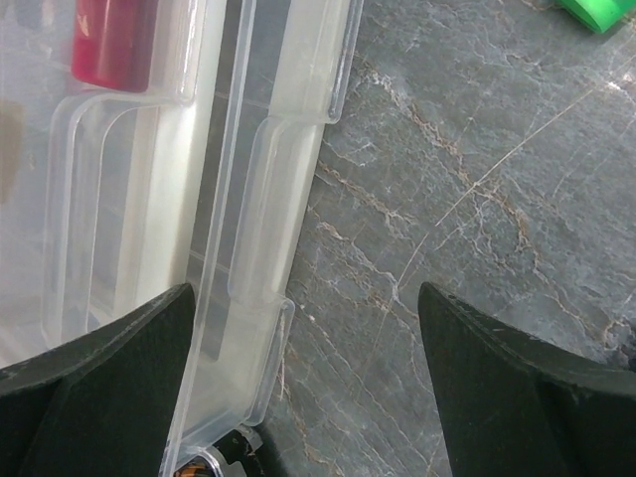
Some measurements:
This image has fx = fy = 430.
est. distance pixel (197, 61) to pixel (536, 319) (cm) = 13.9
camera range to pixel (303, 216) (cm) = 19.8
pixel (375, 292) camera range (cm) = 18.3
